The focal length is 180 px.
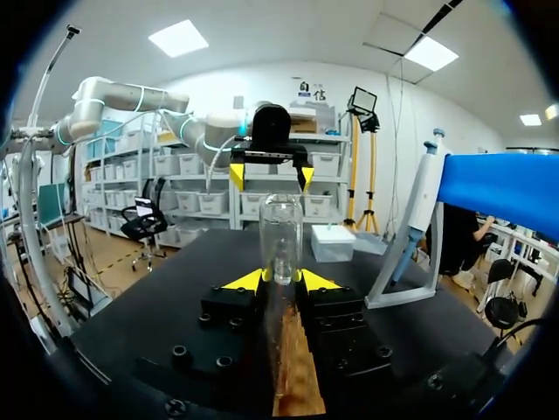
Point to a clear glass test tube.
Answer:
(281, 231)

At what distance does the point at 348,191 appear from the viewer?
5.583ft

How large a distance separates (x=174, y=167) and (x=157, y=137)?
56.2 cm

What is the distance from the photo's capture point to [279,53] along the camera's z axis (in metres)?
1.86

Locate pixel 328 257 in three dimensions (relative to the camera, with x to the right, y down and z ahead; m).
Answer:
(0.119, 0.139, 0.457)

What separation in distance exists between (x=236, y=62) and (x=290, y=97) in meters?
1.01

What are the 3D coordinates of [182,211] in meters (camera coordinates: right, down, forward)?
(-1.162, 0.081, 1.919)

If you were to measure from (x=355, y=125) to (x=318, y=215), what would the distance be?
0.99 meters

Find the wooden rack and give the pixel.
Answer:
(296,385)

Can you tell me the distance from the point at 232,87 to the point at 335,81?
1.43 metres

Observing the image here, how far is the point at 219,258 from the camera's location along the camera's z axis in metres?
0.46

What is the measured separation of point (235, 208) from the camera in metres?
1.88

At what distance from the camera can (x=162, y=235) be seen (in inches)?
79.15

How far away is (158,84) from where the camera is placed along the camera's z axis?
7.066 feet

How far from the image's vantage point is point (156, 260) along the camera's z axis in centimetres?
169.8

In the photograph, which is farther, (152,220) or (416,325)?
(152,220)

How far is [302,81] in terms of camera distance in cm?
208.9

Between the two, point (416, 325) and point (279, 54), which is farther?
point (279, 54)

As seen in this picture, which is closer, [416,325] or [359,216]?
[416,325]
